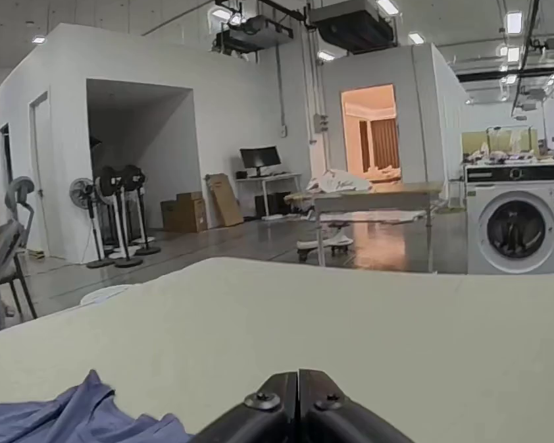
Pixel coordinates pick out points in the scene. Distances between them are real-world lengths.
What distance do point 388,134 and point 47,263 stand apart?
6.69 meters

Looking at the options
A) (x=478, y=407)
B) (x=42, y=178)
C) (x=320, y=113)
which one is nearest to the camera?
(x=478, y=407)

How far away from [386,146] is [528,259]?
607.5 cm

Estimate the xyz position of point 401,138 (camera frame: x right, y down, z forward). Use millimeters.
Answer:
(2406, -1611, 6864)

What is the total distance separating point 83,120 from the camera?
437.4 cm

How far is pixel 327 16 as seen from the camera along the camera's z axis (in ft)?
18.55

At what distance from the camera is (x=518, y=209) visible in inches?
73.26

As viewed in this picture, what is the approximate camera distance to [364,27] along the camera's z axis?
5793 mm

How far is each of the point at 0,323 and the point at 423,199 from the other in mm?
2315

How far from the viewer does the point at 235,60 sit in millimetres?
6638

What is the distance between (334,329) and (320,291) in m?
0.25

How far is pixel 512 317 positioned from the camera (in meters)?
0.69

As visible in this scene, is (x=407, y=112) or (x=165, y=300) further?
(x=407, y=112)

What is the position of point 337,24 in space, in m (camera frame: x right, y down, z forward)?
(0.986, -3.365, 5.767)

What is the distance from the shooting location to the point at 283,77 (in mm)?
7180

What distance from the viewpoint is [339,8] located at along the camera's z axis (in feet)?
18.09

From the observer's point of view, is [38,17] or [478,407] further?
[38,17]

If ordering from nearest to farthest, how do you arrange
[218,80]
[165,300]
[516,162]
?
[165,300] < [516,162] < [218,80]

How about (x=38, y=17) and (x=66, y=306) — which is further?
(x=38, y=17)

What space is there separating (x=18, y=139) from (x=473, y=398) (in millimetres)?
6778

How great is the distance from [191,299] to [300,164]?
637.6 centimetres

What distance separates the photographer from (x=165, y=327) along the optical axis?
2.862ft

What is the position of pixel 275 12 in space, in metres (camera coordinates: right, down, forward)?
(-0.089, -4.056, 6.570)
